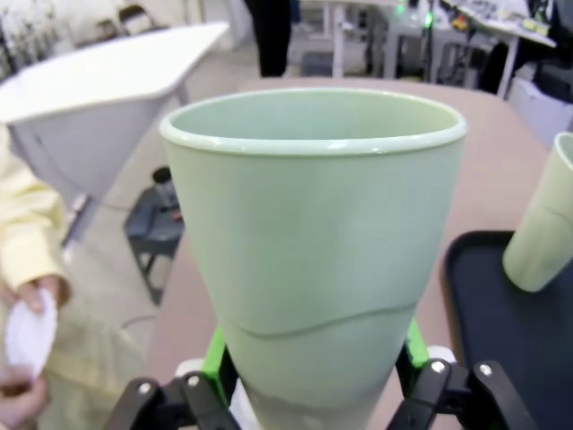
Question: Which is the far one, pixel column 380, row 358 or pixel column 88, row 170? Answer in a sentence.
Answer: Of the pair pixel column 380, row 358 and pixel column 88, row 170, the one farther out is pixel column 88, row 170.

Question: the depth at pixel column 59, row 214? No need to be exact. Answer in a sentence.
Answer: The range from the camera to pixel column 59, row 214 is 14 inches.

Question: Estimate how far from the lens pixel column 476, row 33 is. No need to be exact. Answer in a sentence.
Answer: The z-distance from the camera to pixel column 476, row 33 is 59 inches.

